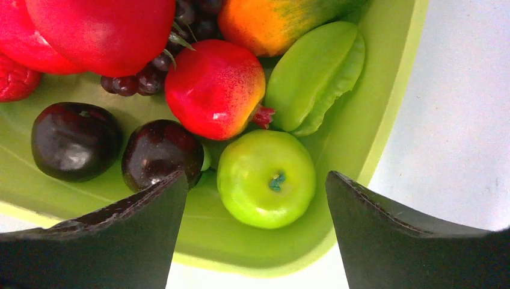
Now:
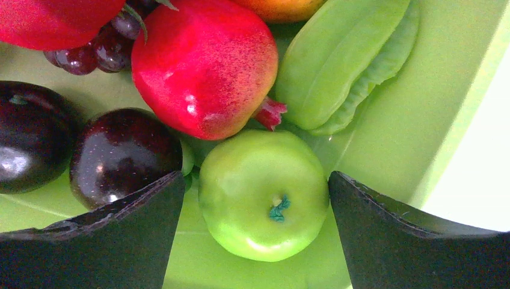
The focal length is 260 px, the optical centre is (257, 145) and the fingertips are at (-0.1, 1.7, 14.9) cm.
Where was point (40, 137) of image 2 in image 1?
[98, 139]
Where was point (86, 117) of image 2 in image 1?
[127, 129]
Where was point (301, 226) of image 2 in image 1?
[294, 197]
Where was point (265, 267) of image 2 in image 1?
[261, 237]
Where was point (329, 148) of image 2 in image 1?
[312, 147]
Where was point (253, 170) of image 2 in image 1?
[257, 154]
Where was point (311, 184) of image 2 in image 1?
[301, 165]
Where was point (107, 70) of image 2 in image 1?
[144, 93]
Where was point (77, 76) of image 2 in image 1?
[123, 98]
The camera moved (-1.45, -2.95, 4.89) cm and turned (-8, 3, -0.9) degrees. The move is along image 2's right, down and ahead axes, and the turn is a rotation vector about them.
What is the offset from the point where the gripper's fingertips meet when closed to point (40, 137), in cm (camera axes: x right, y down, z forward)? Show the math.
Match in image 1: (98, 139)
Lens distortion: small
Corrected for the turn = (98, 139) rotated by (8, -3, 0.9) degrees = (77, 99)
Parallax in y = 99 - 137 = -38 px
Pixels from centre = 99 - 145 = -46 px
Depth = (focal length · move down - pixels from centre · move ahead) / parallax = (260 · (-2.95) - (-46) · 4.89) / (-38) = (-767 - (-224.94)) / (-38) = -542.06 / (-38) = 14.3 cm
Right of the camera ≈ -12.1 cm
Down from the camera ≈ -0.5 cm
From the fingertips = (right, down, depth) - fingertips = (-12.1, -0.5, 14.3) - (-0.1, 1.7, 14.9) = (-12.0, -2.2, -0.6) cm
Between the fingers? no
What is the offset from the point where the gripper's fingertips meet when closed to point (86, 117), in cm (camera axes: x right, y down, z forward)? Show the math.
Match in image 1: (127, 129)
Lens distortion: small
Corrected for the turn = (127, 129) rotated by (8, -3, 0.9) degrees = (107, 89)
Parallax in y = 89 - 117 = -28 px
Pixels from centre = 89 - 145 = -56 px
Depth = (focal length · move down - pixels from centre · move ahead) / parallax = (260 · (-2.95) - (-56) · 4.89) / (-28) = (-767 - (-273.84)) / (-28) = -493.16 / (-28) = 17.6 cm
Right of the camera ≈ -11.7 cm
Down from the camera ≈ -2.0 cm
From the fingertips = (right, down, depth) - fingertips = (-11.7, -2.0, 17.6) - (-0.1, 1.7, 14.9) = (-11.6, -3.7, 2.7) cm
Between the fingers? no
